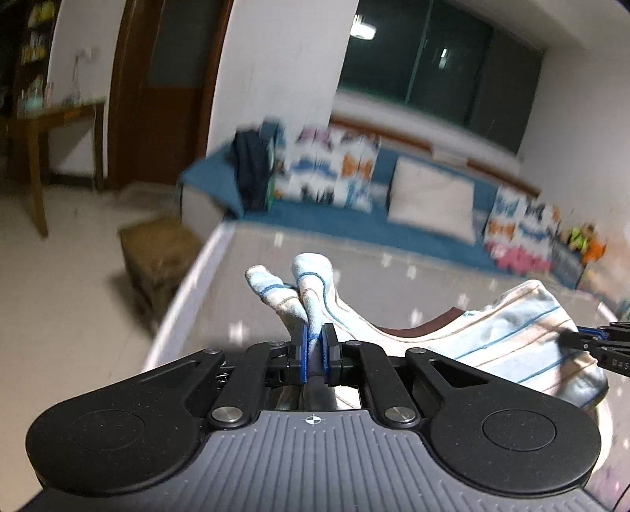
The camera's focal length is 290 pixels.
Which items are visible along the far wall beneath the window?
A blue sofa, several cushions and some small colourful toys are visible there.
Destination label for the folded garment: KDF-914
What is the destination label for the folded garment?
The destination label for the folded garment is KDF-914.
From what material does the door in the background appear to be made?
The door appears to be made of wood with a darker panel set into it.
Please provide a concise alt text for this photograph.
A black gripper holds a pale striped garment above a grey surface in a living room.
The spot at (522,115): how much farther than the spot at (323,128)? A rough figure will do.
0.6 m
